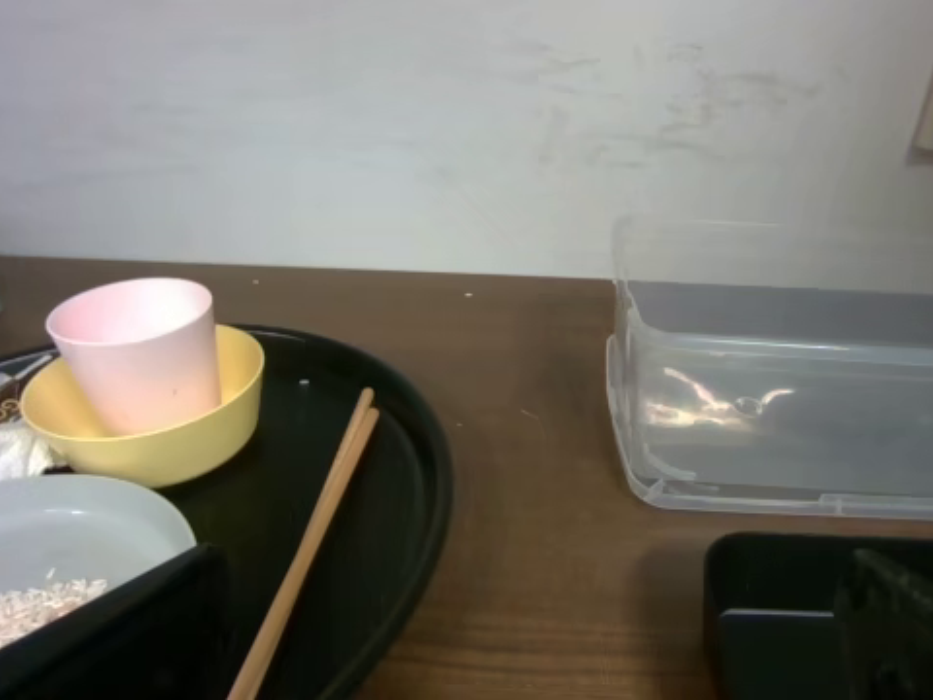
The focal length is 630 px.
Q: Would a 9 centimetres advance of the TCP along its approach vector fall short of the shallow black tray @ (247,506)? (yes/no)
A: yes
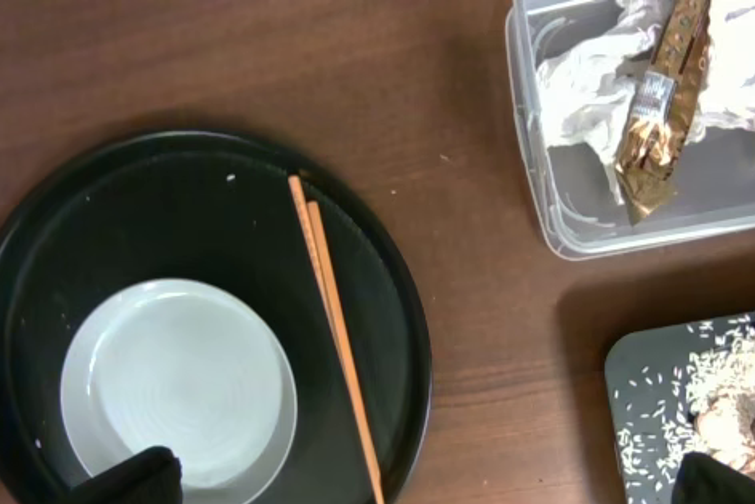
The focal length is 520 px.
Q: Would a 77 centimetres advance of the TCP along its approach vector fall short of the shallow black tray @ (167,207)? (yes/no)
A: no
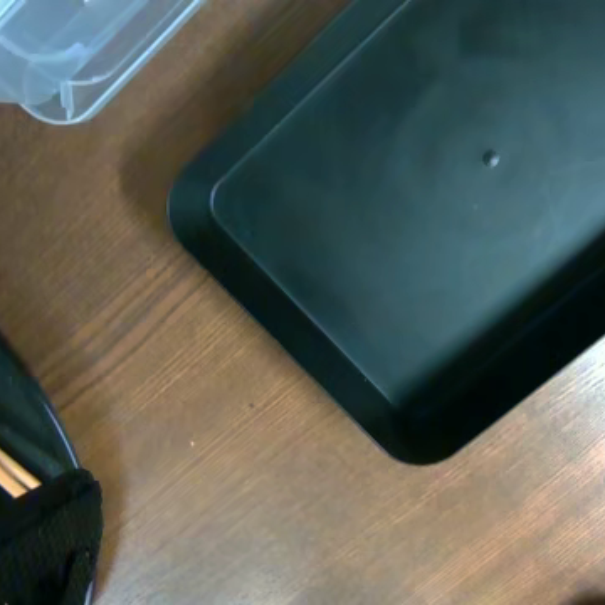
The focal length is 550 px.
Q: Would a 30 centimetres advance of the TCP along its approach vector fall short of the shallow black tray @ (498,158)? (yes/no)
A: no
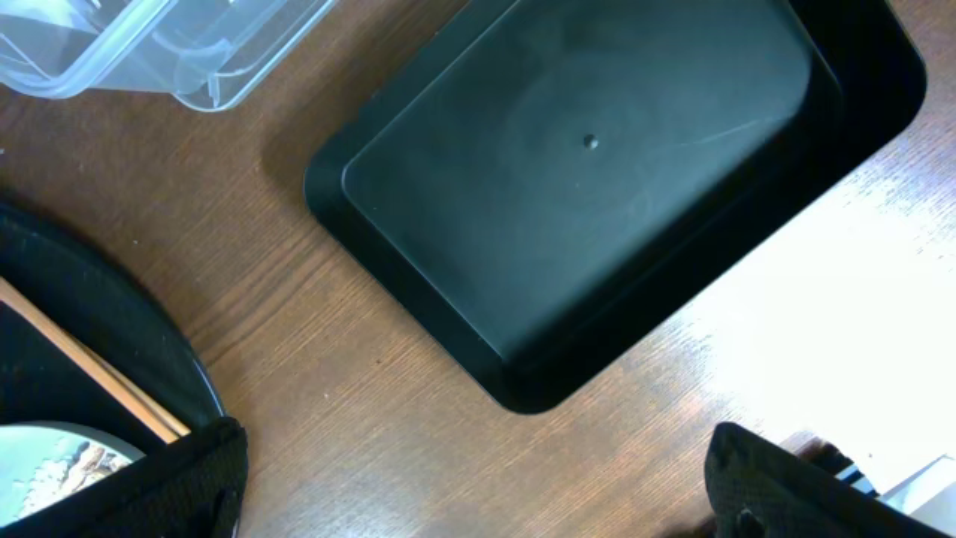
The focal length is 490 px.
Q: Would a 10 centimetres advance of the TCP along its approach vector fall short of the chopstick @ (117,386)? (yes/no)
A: yes
